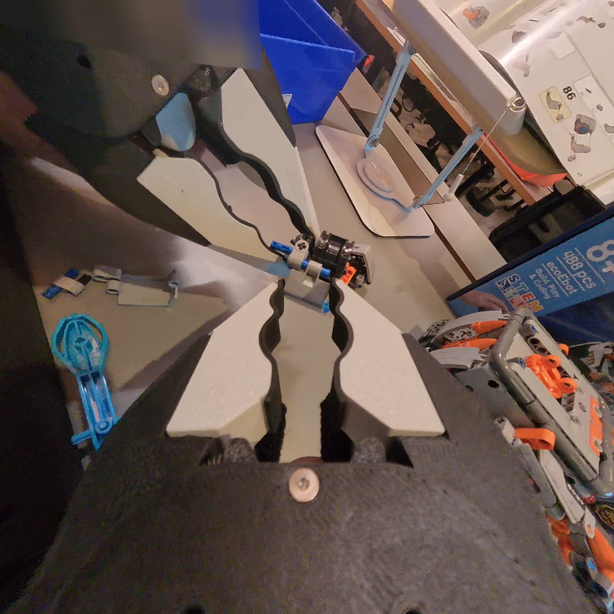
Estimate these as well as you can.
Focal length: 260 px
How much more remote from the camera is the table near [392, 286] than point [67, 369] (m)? Estimated 0.174 metres.
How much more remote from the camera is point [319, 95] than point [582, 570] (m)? Estimated 0.235 metres.
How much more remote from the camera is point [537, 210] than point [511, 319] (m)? Estimated 0.966 metres.
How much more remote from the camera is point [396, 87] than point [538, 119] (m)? Estimated 0.131 metres.
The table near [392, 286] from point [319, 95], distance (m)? Straight line: 0.298 metres.
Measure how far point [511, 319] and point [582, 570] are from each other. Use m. I'd say 0.143 metres.
